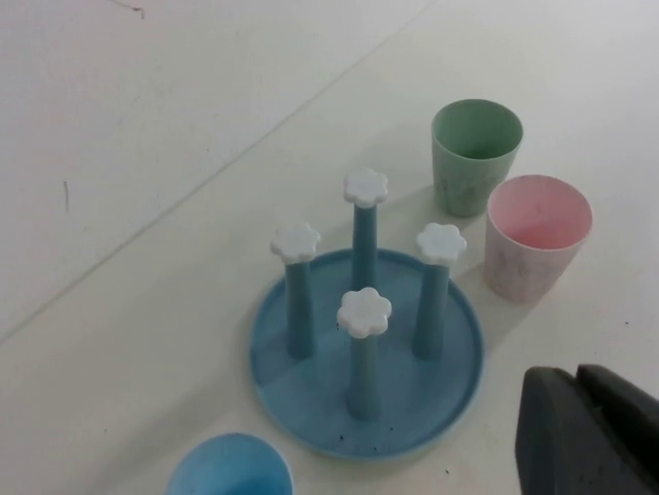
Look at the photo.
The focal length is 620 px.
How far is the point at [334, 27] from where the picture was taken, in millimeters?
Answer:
701mm.
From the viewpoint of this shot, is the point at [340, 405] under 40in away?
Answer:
Yes.
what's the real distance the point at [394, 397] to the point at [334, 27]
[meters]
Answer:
0.425m.
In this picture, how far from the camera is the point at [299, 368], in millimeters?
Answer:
519mm.
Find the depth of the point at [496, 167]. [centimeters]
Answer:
53.1cm.
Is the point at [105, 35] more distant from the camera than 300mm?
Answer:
Yes.
